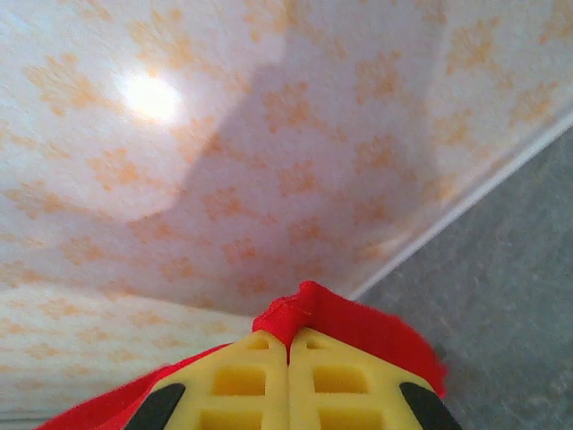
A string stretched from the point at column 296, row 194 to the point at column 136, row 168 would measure 18.4cm.
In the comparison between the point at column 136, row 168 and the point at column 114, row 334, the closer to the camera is the point at column 136, row 168.
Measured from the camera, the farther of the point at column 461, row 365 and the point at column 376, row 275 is the point at column 376, row 275.
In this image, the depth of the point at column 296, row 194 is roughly 43.3cm.
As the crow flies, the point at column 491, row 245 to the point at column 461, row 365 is 15.1cm.
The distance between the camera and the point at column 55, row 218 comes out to 38.8cm.
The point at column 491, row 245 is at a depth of 42.9cm.
